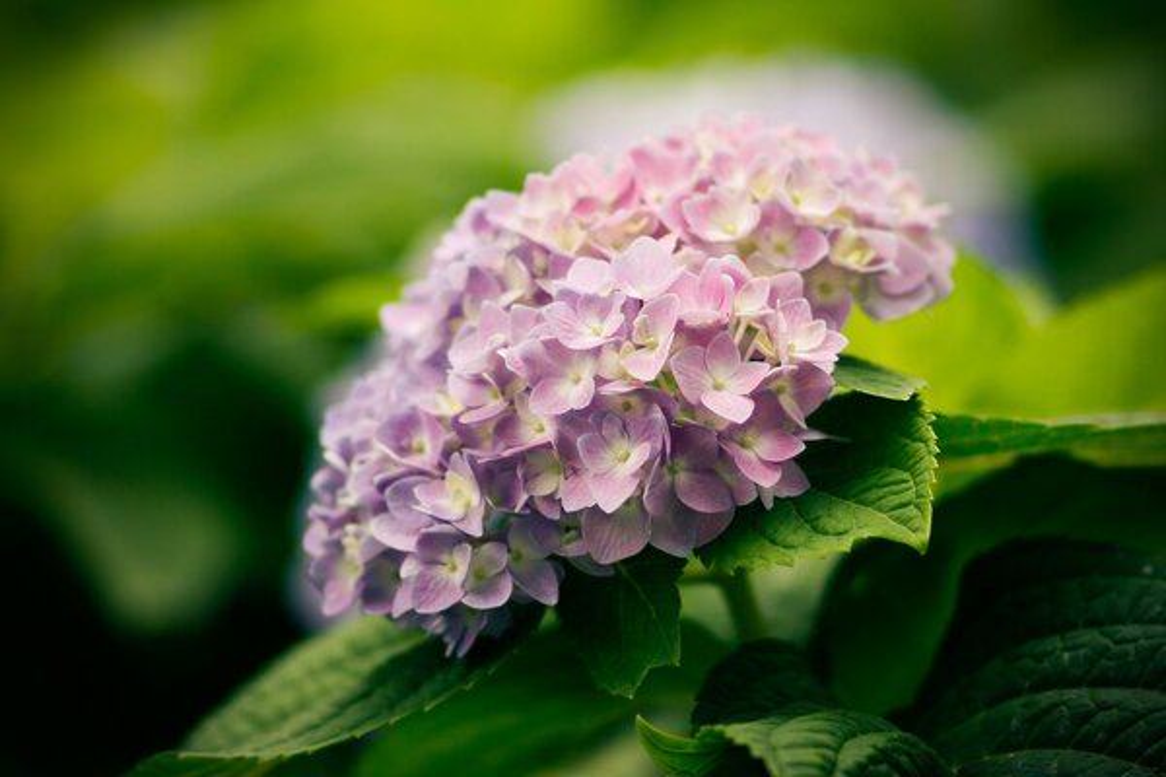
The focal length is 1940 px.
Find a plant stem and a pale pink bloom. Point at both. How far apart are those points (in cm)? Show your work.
Plant stem: pixel (743, 607), depth ≈ 47.2 cm
Pale pink bloom: pixel (720, 377), depth ≈ 40.5 cm
Gap across the image ≈ 5.6 cm
Depth gap = 47.2 - 40.5 = 6.7 cm
Distance = √(gap across the image² + depth gap²) = √(5.6² + 6.7²) = 8.7 cm
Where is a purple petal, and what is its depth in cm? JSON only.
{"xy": [615, 533], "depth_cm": 40.7}
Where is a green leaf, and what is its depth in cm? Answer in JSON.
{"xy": [844, 490], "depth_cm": 41.3}
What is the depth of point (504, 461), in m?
0.415
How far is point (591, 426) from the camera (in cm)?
40.5
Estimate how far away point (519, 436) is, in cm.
41.4
